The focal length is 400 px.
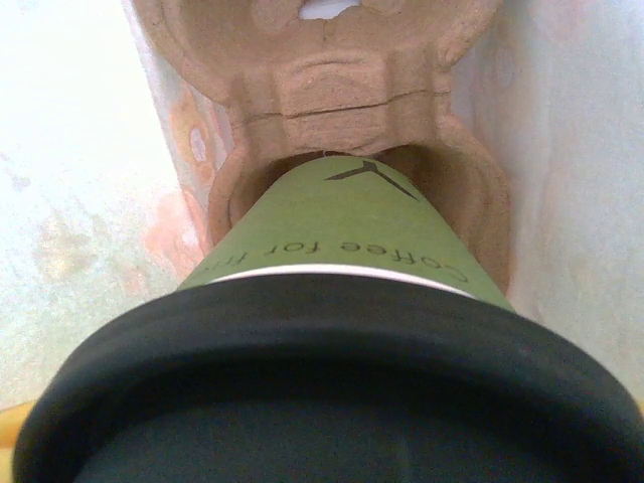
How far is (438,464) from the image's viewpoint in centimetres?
5.5

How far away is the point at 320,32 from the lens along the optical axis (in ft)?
0.564

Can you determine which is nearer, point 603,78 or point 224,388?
point 224,388

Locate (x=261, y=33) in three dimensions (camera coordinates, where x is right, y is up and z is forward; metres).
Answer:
(-0.025, 0.092, 0.173)

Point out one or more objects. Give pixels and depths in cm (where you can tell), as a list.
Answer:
- brown pulp carrier [322, 91]
- black lid [332, 393]: 5.8 cm
- takeout coffee [342, 227]: 9.3 cm

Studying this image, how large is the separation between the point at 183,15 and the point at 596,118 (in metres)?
0.162

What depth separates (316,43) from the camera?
0.567ft

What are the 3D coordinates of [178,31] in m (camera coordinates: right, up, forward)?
(-0.050, 0.076, 0.140)

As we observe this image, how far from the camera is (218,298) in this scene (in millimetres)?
63

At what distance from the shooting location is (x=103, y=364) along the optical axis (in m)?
0.060

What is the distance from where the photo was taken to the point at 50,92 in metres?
0.173

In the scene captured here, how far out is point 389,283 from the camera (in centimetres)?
6.5

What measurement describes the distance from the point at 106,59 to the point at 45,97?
0.035 m

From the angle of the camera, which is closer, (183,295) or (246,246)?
(183,295)

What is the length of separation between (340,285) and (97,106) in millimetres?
164

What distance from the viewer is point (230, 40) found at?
0.542 ft

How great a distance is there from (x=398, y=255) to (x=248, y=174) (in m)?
0.114

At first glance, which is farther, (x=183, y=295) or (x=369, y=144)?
(x=369, y=144)
